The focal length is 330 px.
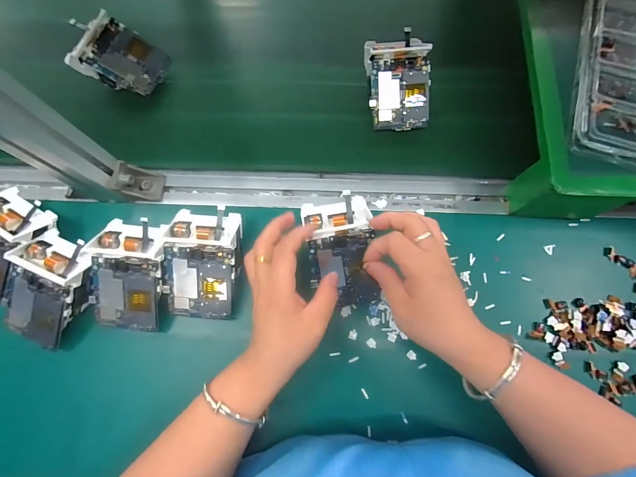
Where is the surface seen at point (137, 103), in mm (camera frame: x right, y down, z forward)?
(-245, -184, 445)

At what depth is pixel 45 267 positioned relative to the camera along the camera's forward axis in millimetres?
343

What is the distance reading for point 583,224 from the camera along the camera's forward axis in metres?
0.389

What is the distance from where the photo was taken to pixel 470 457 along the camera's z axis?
24.2 cm

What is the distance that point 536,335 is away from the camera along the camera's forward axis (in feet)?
1.176

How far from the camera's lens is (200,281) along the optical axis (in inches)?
13.64

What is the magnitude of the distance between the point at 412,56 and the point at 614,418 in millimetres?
402

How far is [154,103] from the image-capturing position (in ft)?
1.463

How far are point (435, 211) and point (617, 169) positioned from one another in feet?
0.559

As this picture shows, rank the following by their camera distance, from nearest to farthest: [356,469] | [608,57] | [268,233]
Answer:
1. [356,469]
2. [268,233]
3. [608,57]

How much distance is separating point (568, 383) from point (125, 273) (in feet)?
1.346

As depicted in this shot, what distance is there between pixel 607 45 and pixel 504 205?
0.618 feet

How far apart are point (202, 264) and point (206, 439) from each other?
0.158 meters

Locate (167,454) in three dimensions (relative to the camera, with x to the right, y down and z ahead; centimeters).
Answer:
(-12.1, 17.5, 26.4)

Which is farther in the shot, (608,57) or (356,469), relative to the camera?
(608,57)

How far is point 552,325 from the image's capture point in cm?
35.7

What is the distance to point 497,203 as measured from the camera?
40.7 cm

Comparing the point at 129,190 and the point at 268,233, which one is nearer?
the point at 268,233

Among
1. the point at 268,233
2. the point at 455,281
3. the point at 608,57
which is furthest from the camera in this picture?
the point at 608,57

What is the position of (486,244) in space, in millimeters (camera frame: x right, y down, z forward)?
(198, 7, 384)

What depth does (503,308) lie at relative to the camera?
368 mm

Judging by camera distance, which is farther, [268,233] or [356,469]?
[268,233]

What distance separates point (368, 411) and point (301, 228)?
0.212 meters
